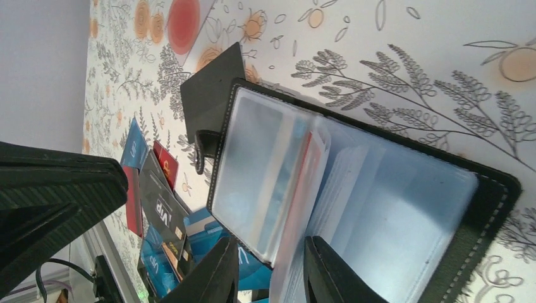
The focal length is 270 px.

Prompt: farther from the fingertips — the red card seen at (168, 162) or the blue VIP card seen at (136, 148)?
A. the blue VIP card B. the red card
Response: A. the blue VIP card

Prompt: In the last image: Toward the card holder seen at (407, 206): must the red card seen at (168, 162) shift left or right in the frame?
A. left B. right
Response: B. right

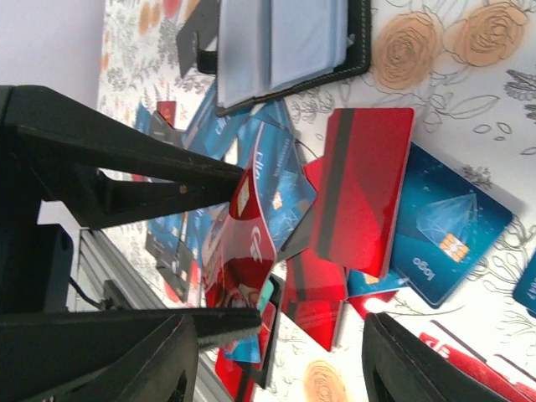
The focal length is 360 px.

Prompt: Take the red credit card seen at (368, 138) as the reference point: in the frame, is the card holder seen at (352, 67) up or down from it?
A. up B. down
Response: A. up

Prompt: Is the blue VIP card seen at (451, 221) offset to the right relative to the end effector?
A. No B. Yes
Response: B. Yes

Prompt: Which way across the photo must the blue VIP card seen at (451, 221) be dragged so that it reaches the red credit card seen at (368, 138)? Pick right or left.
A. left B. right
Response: A. left

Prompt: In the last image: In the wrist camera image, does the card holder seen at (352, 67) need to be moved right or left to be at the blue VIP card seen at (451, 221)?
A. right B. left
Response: A. right

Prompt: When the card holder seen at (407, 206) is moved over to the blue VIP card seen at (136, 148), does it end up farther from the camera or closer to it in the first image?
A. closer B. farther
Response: B. farther

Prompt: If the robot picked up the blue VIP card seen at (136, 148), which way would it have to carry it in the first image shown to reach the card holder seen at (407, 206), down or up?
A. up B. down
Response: B. down

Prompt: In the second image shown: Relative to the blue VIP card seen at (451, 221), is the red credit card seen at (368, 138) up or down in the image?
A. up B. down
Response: A. up

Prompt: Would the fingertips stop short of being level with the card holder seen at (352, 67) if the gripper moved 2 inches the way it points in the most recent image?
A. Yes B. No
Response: A. Yes

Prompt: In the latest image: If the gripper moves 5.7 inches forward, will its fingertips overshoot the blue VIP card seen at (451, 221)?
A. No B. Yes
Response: B. Yes

